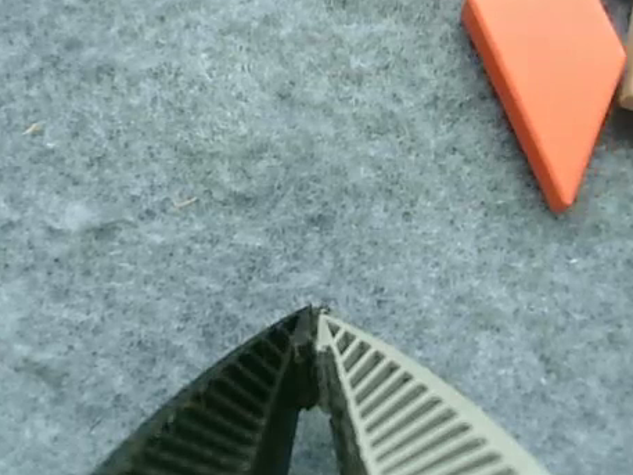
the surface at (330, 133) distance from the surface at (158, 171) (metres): 0.039
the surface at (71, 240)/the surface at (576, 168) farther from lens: surface at (71, 240)
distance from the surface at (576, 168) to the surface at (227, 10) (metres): 0.083
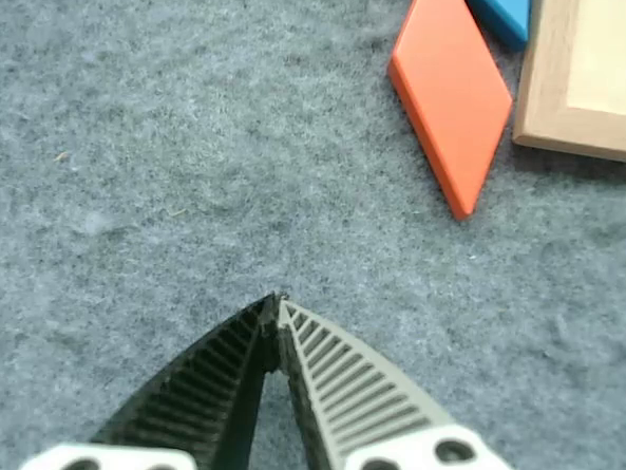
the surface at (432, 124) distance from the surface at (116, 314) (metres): 0.103
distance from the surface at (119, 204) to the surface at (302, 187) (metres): 0.054
